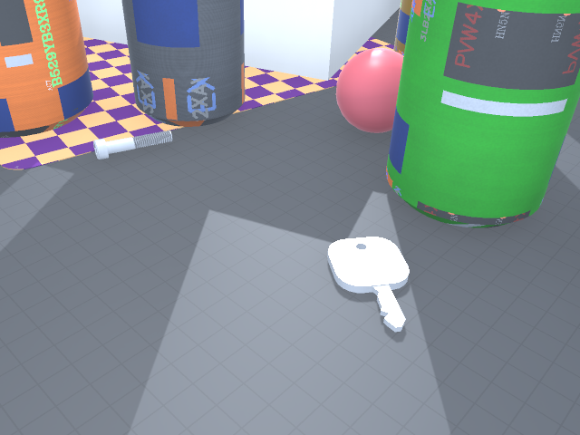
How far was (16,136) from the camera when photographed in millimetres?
274

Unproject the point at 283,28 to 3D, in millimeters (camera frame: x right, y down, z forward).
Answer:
(-4, -119, 346)

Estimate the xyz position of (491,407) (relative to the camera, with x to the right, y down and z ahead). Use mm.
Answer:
(56, 53, 154)

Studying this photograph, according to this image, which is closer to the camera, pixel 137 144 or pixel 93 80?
pixel 137 144

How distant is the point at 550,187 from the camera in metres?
0.254

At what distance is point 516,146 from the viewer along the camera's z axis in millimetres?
197

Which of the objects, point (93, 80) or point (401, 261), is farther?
point (93, 80)

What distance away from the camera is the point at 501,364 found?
167 millimetres

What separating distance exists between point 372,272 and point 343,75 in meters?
0.122

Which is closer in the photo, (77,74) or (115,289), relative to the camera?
(115,289)

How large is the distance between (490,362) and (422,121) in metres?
0.090

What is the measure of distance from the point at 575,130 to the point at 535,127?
0.441 feet

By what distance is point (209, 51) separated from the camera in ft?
0.873

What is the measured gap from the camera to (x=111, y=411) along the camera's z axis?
14.9cm

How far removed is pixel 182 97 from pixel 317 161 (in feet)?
0.248

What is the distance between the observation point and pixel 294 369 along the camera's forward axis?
16.2 cm

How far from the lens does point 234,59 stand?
280mm
